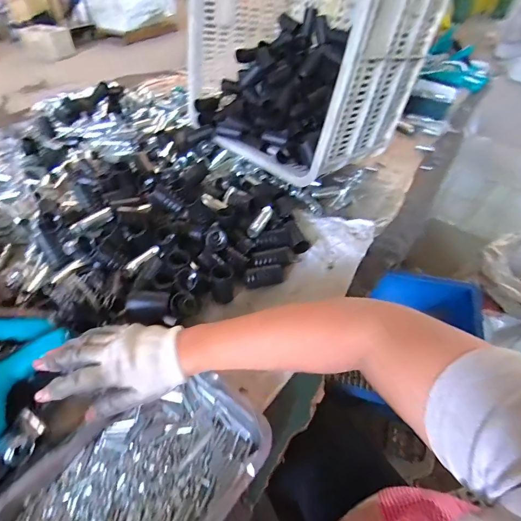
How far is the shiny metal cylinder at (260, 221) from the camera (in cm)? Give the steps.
Opposite edges: (271, 206), (249, 236)
Real size ≈ 7.0 cm
Size in pixels = √((271 - 249)² + (236 - 206)²) = 37 px
Focal length ≈ 320 px
Depth = focal length · real size / size in pixels = 320 · 7.0 / 37 = 60.5 cm
